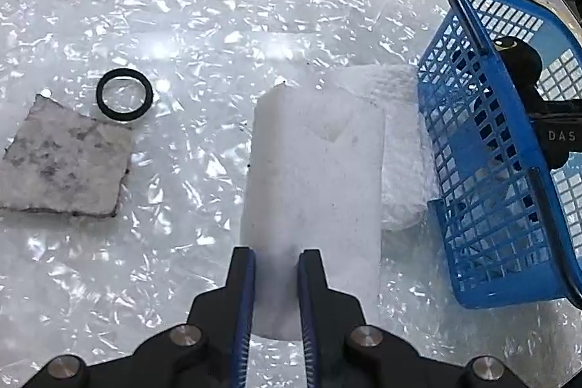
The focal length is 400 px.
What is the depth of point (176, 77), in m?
0.314
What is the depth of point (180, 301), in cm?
23.6
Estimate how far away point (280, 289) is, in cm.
11.7
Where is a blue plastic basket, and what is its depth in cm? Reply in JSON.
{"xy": [528, 234], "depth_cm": 20.9}
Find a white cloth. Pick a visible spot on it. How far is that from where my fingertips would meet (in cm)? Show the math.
Where the fingertips would meet: at (272, 257), depth ≈ 13.1 cm
White cloth: at (316, 158), depth ≈ 12.9 cm
Forward = object depth - fingertip depth = 12.9 - 13.1 = -0.2 cm
Right of the fingertips ≈ 1.4 cm
Down from the fingertips ≈ -3.4 cm
Total distance = sqrt(forward^2 + right^2 + down^2) = sqrt((-0.2)^2 + 1.4^2 + (-3.4)^2) = 3.7 cm
